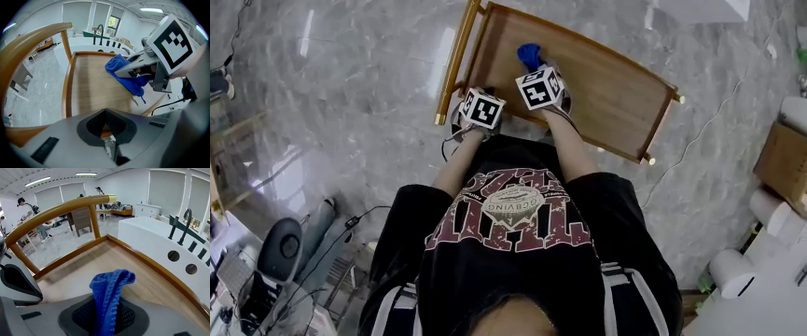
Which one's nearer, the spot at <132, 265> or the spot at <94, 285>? The spot at <94, 285>
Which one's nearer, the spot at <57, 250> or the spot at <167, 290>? The spot at <167, 290>
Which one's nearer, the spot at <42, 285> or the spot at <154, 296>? The spot at <154, 296>
